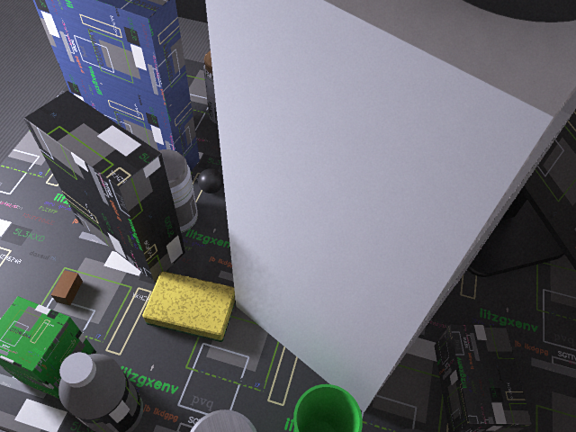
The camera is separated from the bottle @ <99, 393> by 504 millimetres.
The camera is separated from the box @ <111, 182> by 548 millimetres.
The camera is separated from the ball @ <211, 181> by 785 millimetres.
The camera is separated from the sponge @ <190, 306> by 672 millimetres.
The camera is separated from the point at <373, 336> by 476 millimetres.
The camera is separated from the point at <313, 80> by 307 millimetres.
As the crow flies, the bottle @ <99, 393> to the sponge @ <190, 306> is 187 millimetres.
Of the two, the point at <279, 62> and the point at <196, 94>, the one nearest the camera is the point at <279, 62>.
